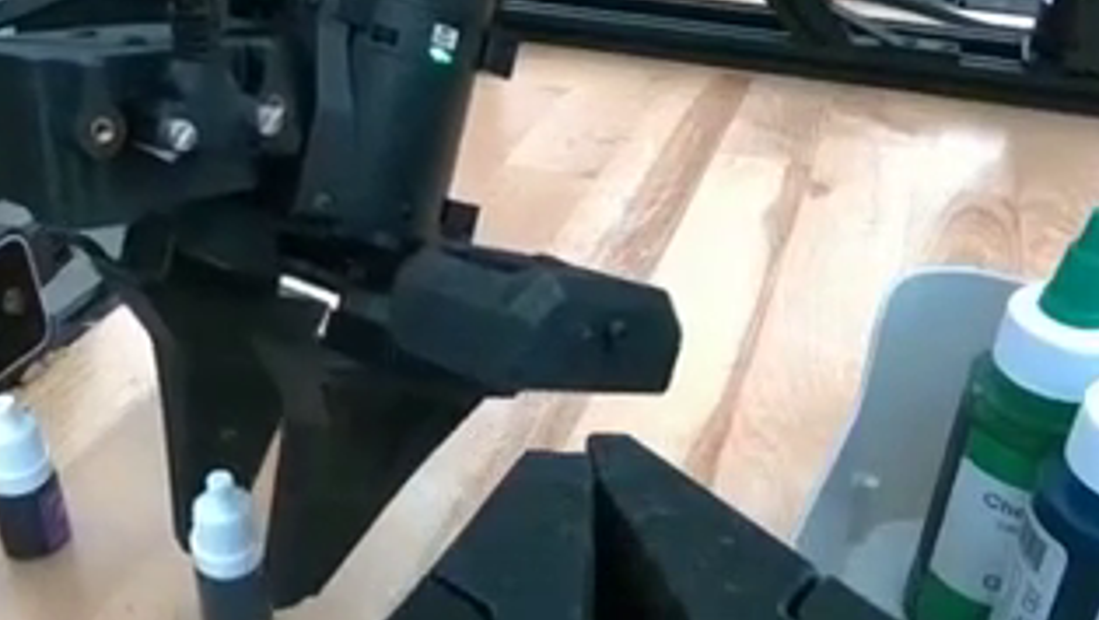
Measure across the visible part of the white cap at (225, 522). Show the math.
Actual span ≈ 2.7 cm
Endpoints: (225, 471), (225, 579)
Apparent span = 579 - 471 = 108 px
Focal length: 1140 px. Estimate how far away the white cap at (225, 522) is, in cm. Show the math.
Depth = focal length · actual span / apparent span = 1140 · 2.7 / 108 = 28.5 cm
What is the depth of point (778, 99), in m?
0.631
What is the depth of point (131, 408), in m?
0.378
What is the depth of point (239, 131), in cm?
21.7
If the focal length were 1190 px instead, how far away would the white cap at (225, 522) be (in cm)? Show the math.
Depth = focal length · actual span / apparent span = 1190 · 2.7 / 108 = 29.8 cm
